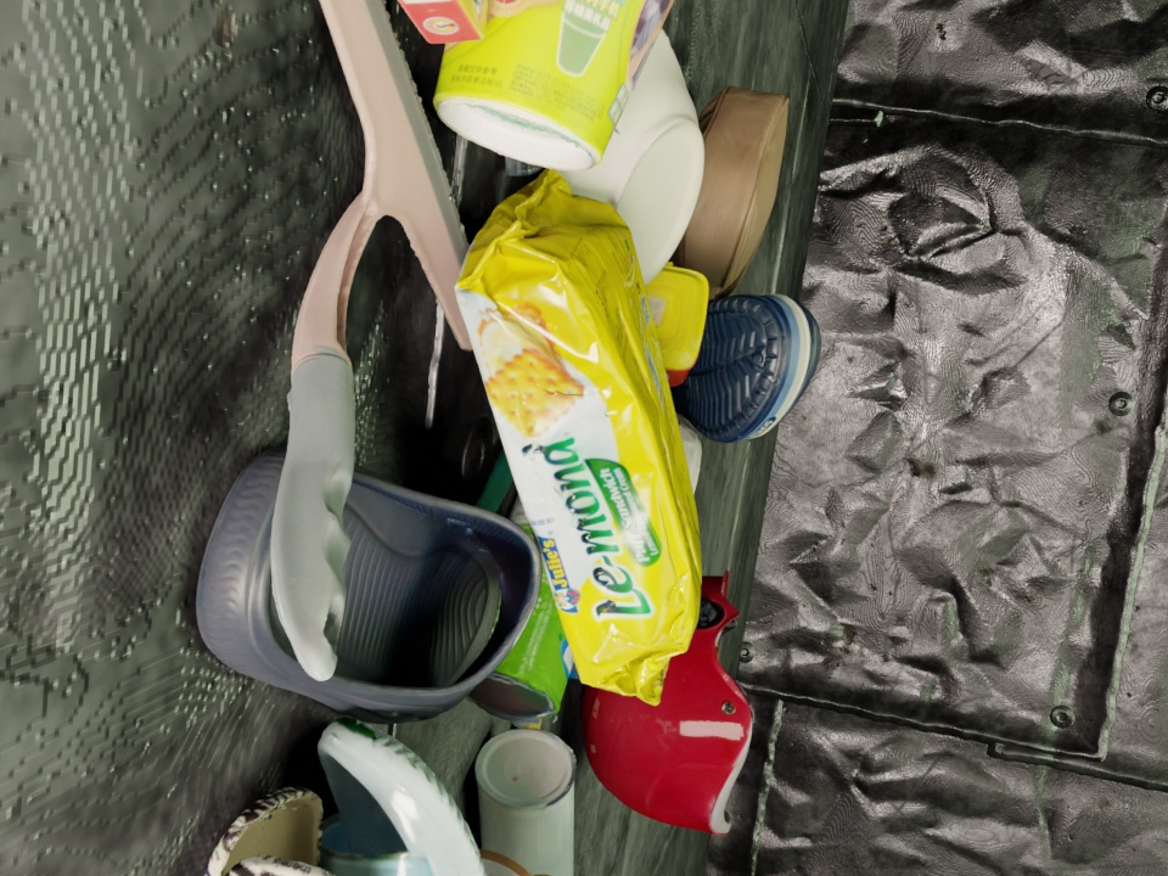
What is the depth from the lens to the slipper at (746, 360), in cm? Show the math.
Edge pixels: (673, 388), (806, 387)
True size parallel to the image plane ~ 10.2 cm
Apparent size = sqrt((806 - 673)**2 + (388 - 387)**2) = 133 px
Focal length ~ 1120 px
Depth = focal length * true size / apparent size = 1120 * 10.2 / 133 = 85.9 cm
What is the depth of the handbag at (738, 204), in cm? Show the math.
Edge pixels: (751, 90), (713, 296)
True size parallel to the image plane ~ 18.7 cm
Apparent size = sqrt((751 - 713)**2 + (296 - 90)**2) = 209 px
Depth = focal length * true size / apparent size = 1120 * 18.7 / 209 = 100.2 cm
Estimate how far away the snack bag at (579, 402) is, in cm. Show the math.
Edge pixels: (511, 196), (660, 703)
True size parallel to the image plane ~ 26.8 cm
Apparent size = sqrt((660 - 511)**2 + (703 - 196)**2) = 528 px
Depth = focal length * true size / apparent size = 1120 * 26.8 / 528 = 56.8 cm
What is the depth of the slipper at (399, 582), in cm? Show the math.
Edge pixels: (204, 549), (517, 642)
True size parallel to the image plane ~ 14.4 cm
Apparent size = sqrt((517 - 204)**2 + (642 - 549)**2) = 327 px
Depth = focal length * true size / apparent size = 1120 * 14.4 / 327 = 49.3 cm
